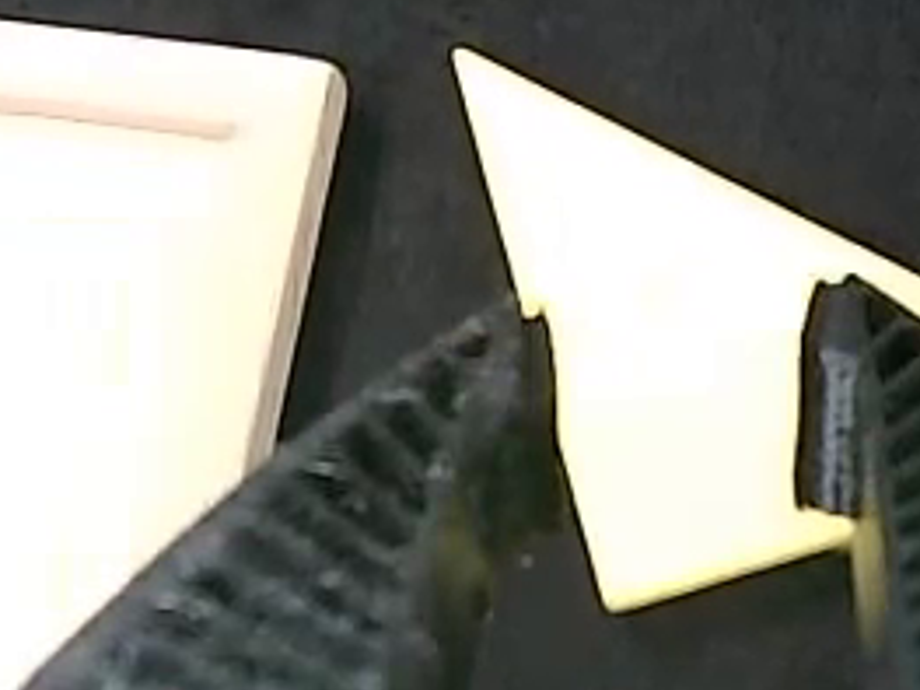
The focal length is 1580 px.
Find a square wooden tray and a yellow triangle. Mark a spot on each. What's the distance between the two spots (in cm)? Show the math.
Square wooden tray: pixel (288, 232), depth ≈ 18.8 cm
Yellow triangle: pixel (690, 320), depth ≈ 17.9 cm
Offset across the image ≈ 4.8 cm
Depth offset = 18.8 − 17.9 = 0.9 cm
Straight-line distance = √(offset across the image² + depth offset²) = √(4.8² + 0.9²) = 4.9 cm
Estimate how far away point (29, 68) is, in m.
0.20
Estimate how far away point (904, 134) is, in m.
0.20
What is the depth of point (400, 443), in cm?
11.5
